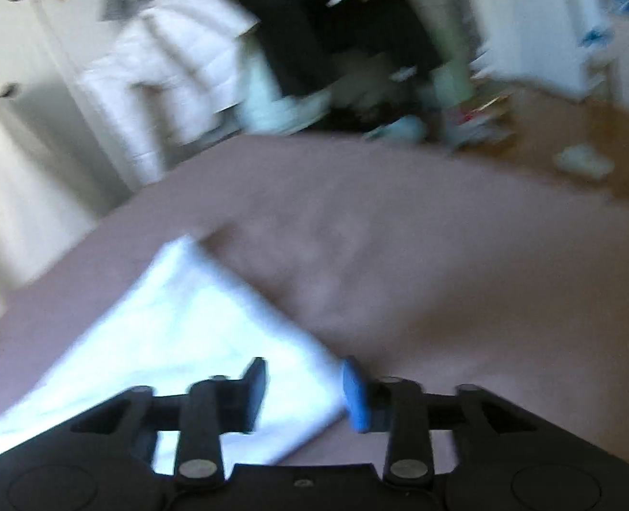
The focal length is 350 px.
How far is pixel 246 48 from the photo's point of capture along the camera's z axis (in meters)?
0.914

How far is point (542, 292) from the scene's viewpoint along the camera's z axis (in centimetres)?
19.1

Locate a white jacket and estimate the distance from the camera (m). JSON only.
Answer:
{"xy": [174, 67], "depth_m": 0.873}

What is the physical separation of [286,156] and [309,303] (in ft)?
0.975

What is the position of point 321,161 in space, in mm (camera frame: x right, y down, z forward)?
(9, -117, 429)

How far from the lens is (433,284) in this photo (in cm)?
22.7

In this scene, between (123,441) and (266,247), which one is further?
(266,247)

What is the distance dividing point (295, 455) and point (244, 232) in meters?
0.236

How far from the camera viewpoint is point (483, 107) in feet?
5.617

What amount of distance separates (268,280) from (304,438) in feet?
0.460

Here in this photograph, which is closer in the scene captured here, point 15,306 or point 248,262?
point 248,262

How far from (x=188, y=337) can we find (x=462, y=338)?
19.0 centimetres

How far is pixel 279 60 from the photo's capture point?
953mm

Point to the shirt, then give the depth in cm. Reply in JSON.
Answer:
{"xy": [183, 336], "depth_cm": 25.0}

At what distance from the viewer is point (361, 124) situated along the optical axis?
4.617ft

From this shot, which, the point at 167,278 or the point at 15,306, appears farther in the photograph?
the point at 15,306

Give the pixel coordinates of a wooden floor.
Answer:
(596, 144)

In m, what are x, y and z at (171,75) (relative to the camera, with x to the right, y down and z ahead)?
(-0.409, -0.534, 0.880)

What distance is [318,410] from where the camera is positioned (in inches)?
6.99

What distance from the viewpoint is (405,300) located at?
22.5cm
